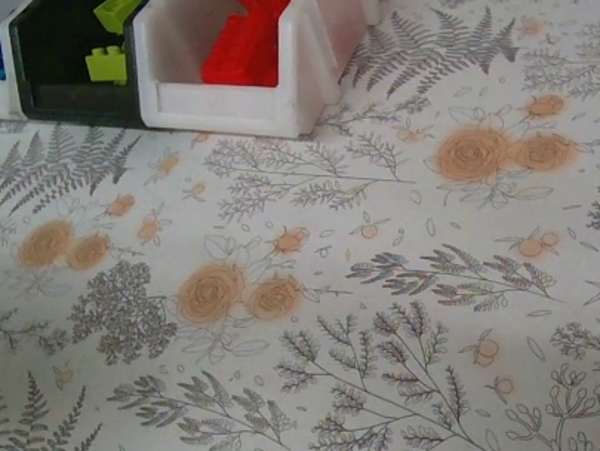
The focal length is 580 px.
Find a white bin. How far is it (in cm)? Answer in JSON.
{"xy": [177, 27], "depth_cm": 39.5}
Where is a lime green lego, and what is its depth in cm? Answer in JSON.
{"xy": [114, 8], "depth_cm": 46.9}
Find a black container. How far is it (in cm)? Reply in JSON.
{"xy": [58, 30], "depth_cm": 44.3}
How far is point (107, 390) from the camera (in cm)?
30.9
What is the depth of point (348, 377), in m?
0.28
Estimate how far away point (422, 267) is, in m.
0.31
